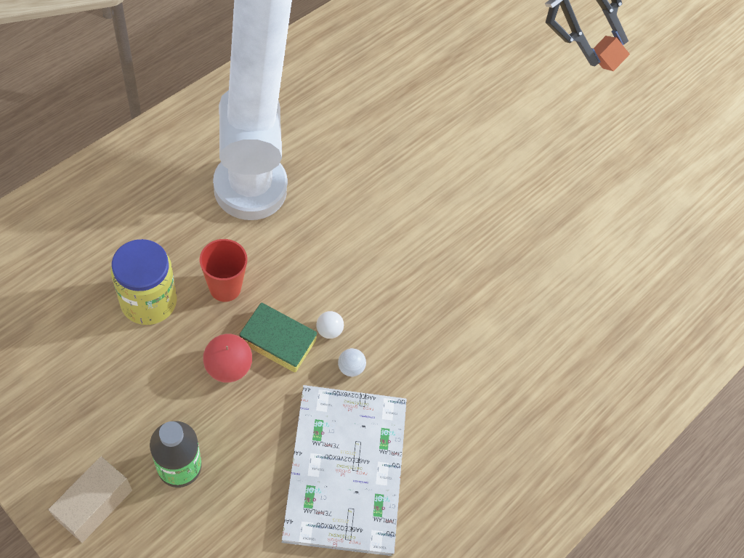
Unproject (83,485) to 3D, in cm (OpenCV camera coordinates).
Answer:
(-38.5, 27.7, 121.1)

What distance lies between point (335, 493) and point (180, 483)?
21.8 cm

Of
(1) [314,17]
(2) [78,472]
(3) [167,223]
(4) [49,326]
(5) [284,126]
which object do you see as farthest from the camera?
(1) [314,17]

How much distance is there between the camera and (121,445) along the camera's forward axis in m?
1.31

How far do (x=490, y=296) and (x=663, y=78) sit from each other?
622 millimetres

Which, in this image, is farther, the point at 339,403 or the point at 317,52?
the point at 317,52

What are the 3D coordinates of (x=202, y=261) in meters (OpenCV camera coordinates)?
(-0.255, -0.026, 1.361)

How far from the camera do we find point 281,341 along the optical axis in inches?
54.28

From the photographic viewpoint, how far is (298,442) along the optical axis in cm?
131.9

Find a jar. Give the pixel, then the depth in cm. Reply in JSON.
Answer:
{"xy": [144, 281], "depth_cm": 129.2}

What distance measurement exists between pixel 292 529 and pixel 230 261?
0.42 m

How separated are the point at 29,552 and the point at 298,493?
0.84 meters

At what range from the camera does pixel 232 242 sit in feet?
4.51

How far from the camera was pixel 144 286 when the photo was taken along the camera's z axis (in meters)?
1.29

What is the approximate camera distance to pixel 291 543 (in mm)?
1269

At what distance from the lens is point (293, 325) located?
139.4 cm

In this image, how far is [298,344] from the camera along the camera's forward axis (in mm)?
1380

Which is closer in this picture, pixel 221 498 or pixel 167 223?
pixel 221 498
